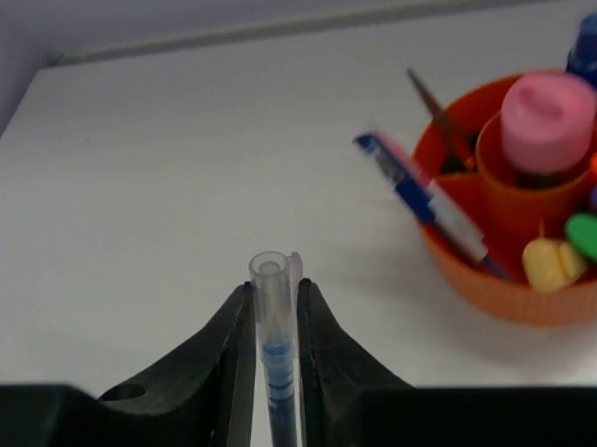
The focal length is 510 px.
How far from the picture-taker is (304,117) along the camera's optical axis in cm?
51.0

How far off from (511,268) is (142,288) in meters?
0.335

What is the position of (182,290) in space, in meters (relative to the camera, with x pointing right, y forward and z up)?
(-0.107, 0.466, -0.062)

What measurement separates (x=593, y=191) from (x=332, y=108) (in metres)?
0.303

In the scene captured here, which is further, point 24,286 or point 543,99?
point 24,286

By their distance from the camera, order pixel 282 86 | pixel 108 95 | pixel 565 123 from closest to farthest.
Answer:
pixel 565 123 < pixel 282 86 < pixel 108 95

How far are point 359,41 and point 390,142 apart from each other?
28.5 centimetres

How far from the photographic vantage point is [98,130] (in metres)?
0.637

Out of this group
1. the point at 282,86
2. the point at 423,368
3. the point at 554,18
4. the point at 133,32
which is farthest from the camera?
the point at 133,32

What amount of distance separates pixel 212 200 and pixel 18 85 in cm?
46.4

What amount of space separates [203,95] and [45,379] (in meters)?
0.345

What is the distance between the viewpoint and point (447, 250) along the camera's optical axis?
305mm

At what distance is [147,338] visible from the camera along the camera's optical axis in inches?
17.96

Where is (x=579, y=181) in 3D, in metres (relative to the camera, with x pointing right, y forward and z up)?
(0.140, 0.251, 0.021)

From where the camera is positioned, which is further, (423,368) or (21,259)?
(21,259)

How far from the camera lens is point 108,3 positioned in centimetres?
67.1

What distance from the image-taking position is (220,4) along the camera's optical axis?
0.628m

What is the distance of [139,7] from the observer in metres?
0.663

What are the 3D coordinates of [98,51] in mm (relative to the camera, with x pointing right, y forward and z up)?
(-302, 760, 259)

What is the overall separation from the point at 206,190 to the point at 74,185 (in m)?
0.196

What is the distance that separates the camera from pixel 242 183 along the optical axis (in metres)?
0.500

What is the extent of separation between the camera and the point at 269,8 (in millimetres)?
615

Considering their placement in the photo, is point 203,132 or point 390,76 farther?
point 203,132
